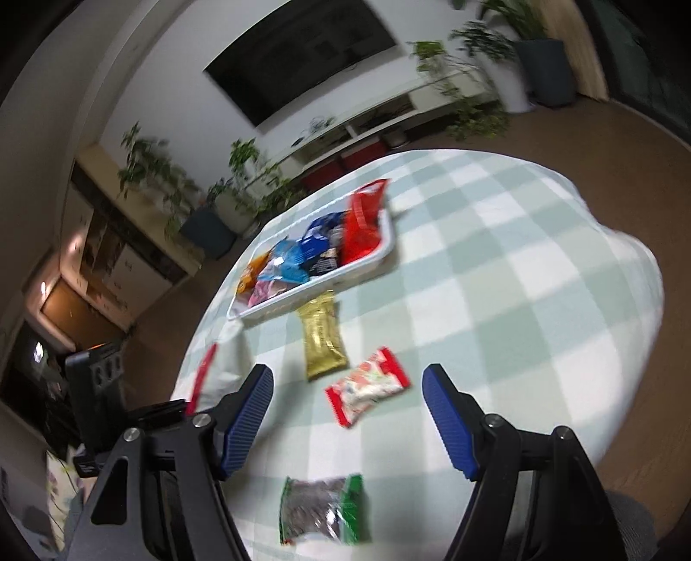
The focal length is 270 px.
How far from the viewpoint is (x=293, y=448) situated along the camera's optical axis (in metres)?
0.214

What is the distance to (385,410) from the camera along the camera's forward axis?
0.192 metres

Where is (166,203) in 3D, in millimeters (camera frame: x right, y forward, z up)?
(-1827, 2107, 986)

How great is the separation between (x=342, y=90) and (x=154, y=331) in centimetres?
322.3

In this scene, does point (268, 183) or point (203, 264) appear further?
point (203, 264)

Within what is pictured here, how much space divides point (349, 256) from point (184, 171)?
104.42 inches

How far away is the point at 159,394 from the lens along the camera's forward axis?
161.7 centimetres

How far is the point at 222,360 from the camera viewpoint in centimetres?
20.6

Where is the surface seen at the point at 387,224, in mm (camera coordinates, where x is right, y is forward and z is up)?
(49, 295, 87)

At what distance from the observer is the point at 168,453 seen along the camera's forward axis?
63 millimetres

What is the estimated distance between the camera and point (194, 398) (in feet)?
0.615

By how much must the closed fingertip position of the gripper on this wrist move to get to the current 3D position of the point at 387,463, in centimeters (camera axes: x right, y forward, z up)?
(3.0, 3.3, -8.2)

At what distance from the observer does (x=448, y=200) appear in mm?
303

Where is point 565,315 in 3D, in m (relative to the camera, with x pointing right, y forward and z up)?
(0.164, 0.146, -0.012)

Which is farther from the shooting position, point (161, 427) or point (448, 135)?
point (448, 135)

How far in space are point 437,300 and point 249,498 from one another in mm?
270

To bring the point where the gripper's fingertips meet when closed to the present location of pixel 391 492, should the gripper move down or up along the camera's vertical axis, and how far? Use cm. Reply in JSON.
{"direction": "down", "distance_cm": 9.7}

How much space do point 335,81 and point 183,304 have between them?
2.524 meters

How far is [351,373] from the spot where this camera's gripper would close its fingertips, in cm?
9.0

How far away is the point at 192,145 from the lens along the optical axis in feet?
6.108

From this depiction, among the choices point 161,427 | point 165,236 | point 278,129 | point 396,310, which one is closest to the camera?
point 161,427

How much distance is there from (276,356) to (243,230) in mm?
2244

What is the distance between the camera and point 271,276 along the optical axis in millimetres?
362

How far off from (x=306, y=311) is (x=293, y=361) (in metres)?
0.059

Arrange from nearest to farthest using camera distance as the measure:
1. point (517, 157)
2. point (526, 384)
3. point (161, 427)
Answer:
point (526, 384) < point (161, 427) < point (517, 157)

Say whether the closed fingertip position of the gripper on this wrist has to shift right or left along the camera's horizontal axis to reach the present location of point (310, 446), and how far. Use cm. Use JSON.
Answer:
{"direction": "left", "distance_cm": 3.1}

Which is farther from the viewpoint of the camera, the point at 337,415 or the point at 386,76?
the point at 386,76
